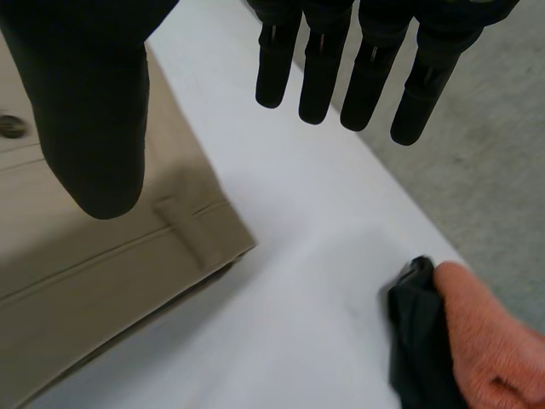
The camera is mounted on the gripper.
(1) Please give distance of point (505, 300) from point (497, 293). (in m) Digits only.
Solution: 0.021
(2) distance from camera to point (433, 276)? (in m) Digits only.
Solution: 0.408
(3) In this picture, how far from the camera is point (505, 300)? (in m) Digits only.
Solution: 0.760
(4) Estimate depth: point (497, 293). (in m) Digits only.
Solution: 0.764
